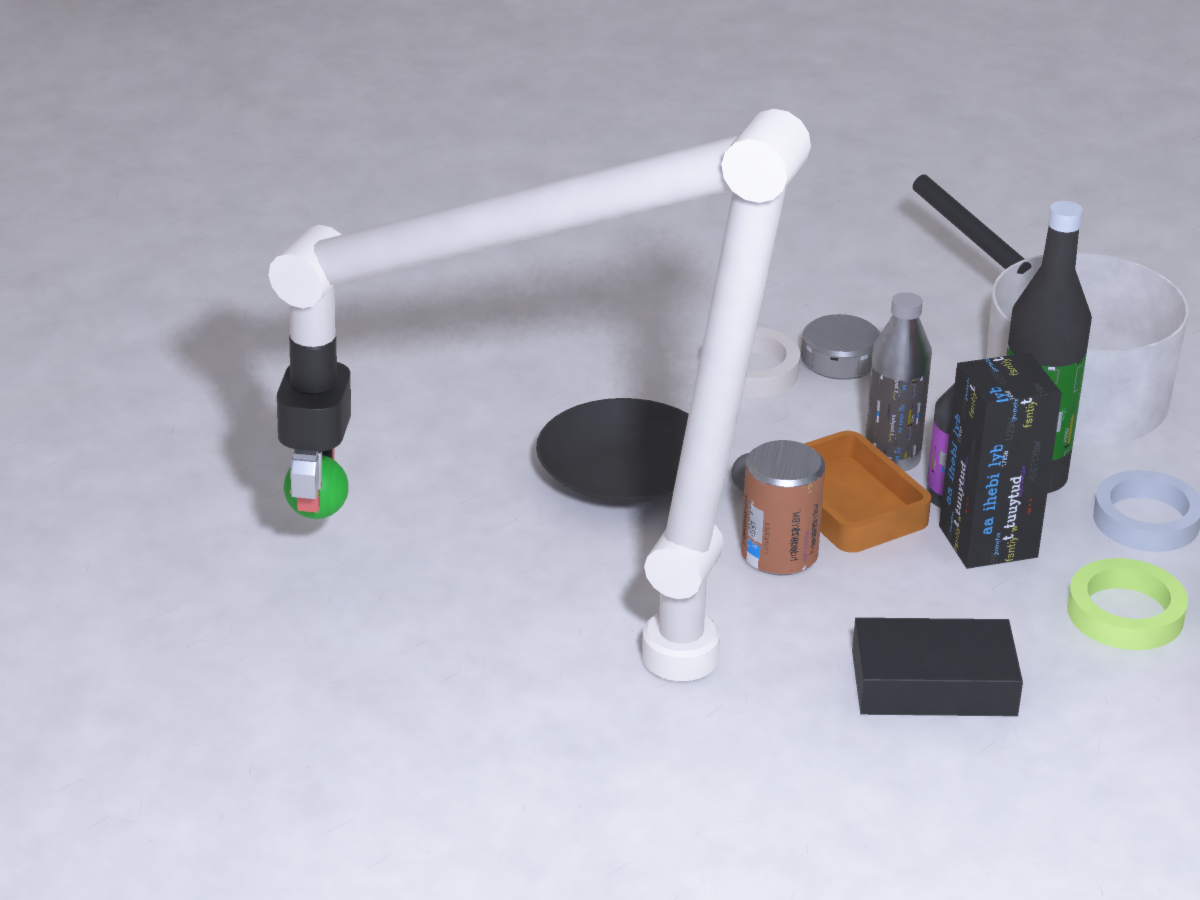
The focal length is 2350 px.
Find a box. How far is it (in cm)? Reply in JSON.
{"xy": [999, 459], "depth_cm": 216.6}
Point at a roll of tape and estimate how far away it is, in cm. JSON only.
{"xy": [1141, 530], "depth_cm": 224.8}
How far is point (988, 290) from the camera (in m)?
2.663
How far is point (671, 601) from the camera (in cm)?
205.8
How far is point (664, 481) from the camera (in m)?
2.340
